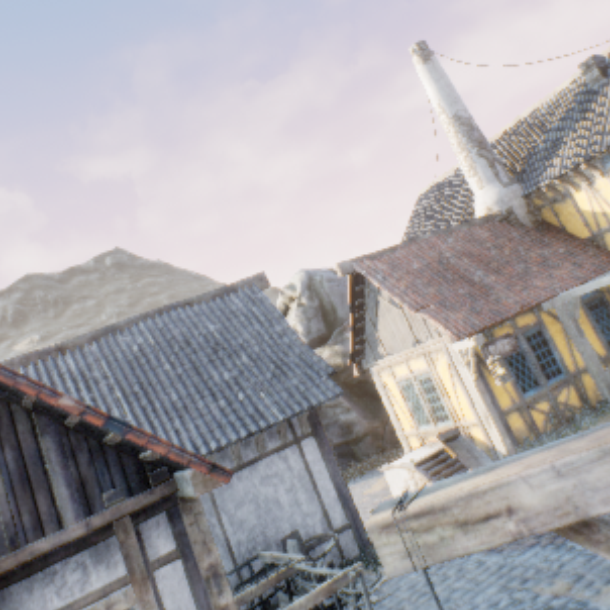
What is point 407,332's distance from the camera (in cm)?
1756

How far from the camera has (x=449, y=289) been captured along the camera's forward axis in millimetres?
17332

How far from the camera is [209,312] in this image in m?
14.8

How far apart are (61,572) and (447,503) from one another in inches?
212

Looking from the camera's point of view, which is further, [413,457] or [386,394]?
[386,394]

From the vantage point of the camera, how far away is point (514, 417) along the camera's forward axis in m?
16.2

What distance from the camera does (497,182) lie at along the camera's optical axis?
2041 centimetres

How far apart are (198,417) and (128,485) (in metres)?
5.70

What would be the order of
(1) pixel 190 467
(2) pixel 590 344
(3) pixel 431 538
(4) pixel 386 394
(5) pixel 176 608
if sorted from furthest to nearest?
(4) pixel 386 394, (2) pixel 590 344, (5) pixel 176 608, (1) pixel 190 467, (3) pixel 431 538

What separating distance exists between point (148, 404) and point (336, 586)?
16.9ft

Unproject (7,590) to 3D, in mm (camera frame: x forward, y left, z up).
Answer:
(6432, 2804, -2594)

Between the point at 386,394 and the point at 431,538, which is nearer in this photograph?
the point at 431,538

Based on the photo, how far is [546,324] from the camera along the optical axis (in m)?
17.4

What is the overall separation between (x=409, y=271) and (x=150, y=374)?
7.74m

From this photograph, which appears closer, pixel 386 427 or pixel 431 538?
pixel 431 538

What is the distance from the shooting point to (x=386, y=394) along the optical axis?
1930cm

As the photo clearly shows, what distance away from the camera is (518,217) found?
20.1m

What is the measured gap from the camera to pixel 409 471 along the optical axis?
54.2ft

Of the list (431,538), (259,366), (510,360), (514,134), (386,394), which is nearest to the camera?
(431,538)

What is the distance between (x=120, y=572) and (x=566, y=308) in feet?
45.2

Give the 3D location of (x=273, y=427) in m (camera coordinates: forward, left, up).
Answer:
(13.48, 0.67, -2.30)

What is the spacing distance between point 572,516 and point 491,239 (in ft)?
59.1

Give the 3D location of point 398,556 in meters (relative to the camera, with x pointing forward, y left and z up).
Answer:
(2.52, -0.32, -0.86)
